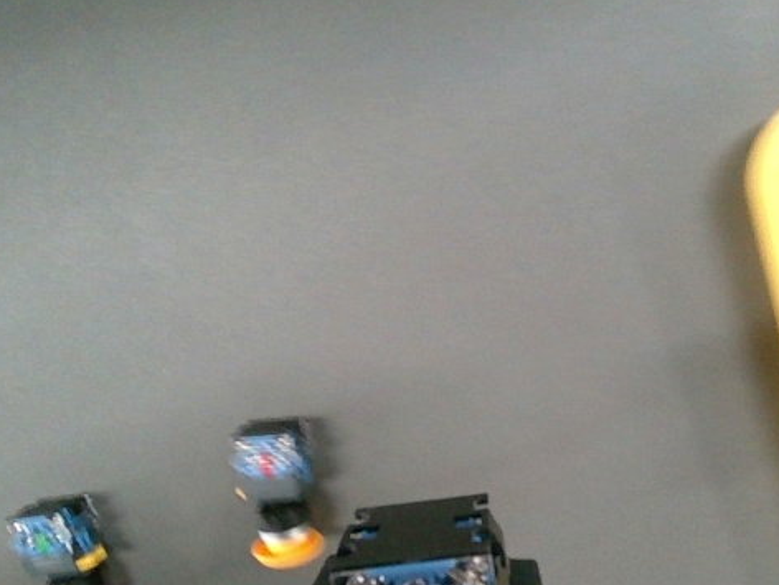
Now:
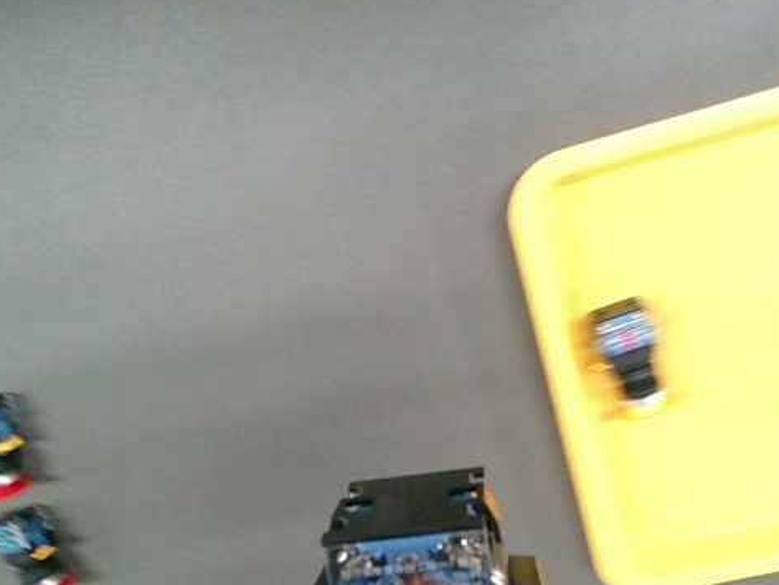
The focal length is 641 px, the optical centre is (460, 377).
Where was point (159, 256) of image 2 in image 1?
[270, 303]
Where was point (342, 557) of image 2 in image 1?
moved
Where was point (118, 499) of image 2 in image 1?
out of view
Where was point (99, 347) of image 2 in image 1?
[199, 425]
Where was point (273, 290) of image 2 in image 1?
[412, 328]
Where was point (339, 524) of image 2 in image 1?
on the gripper
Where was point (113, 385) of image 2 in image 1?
[216, 471]
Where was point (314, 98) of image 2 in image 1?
[458, 84]
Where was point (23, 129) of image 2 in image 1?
[105, 167]
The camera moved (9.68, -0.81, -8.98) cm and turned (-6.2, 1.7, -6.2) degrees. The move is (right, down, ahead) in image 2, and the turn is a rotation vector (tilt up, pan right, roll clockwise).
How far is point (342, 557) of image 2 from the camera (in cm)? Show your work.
Match in image 1: it moved, so can't triangulate
Estimated depth ≈ 12.2 cm
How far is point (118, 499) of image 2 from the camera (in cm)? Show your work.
Match in image 1: out of view, so can't triangulate
Estimated depth ≈ 51.0 cm
